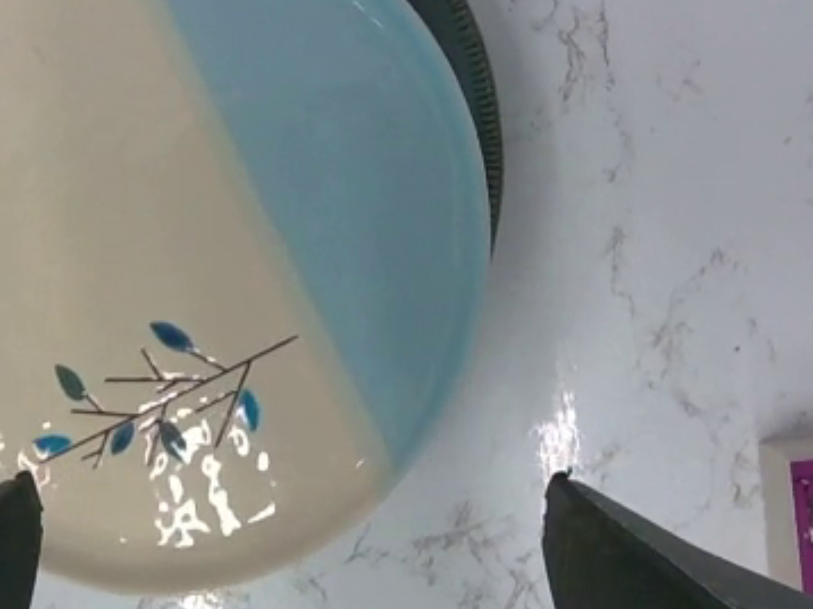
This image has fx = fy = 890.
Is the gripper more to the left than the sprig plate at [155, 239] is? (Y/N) N
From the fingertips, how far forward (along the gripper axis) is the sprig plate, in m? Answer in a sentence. Depth-wise, along the approach, the sprig plate lies in front of the fingers by 0.125m.
